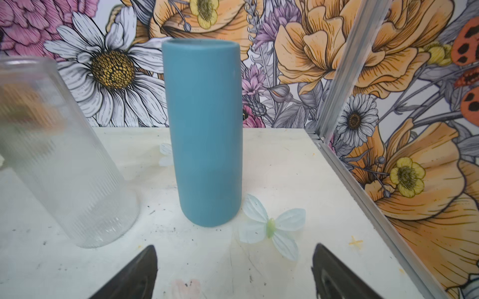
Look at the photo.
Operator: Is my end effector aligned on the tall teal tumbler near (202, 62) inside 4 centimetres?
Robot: no
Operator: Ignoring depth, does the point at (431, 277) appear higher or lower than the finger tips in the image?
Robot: lower
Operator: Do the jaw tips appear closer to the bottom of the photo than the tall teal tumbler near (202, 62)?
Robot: yes
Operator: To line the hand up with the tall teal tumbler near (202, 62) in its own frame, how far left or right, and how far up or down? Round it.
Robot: left 2 centimetres and up 9 centimetres
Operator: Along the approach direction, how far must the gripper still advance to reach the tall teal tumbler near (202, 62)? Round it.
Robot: roughly 9 centimetres
